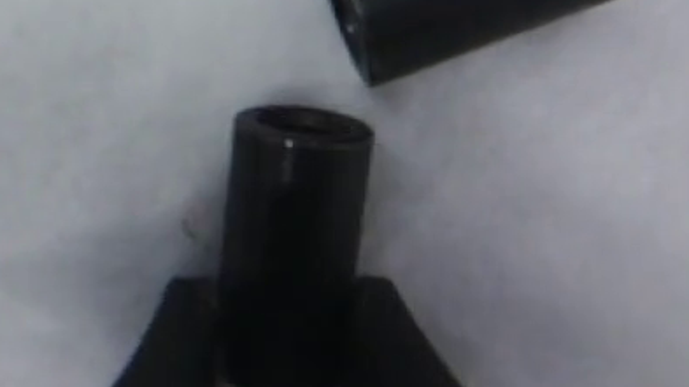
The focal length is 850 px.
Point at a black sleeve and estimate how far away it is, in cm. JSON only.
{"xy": [293, 223], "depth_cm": 10.3}
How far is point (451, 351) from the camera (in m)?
0.132
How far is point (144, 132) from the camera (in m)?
0.117
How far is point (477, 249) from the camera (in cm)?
12.8
